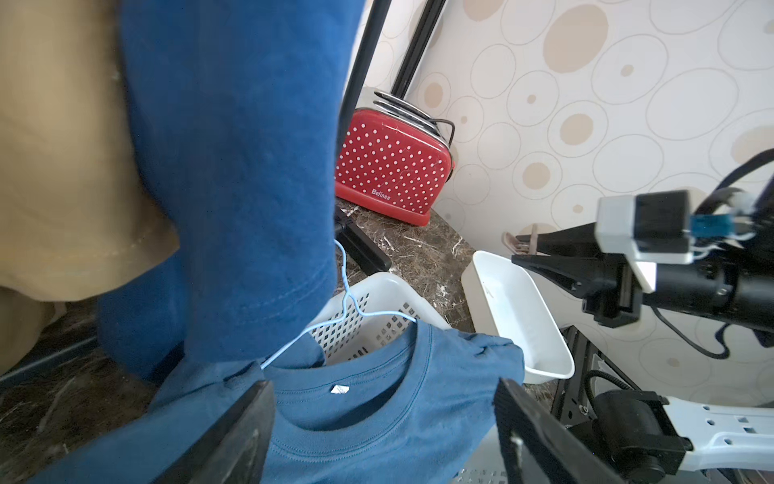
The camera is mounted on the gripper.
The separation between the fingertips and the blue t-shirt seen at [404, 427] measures 19.3 cm.
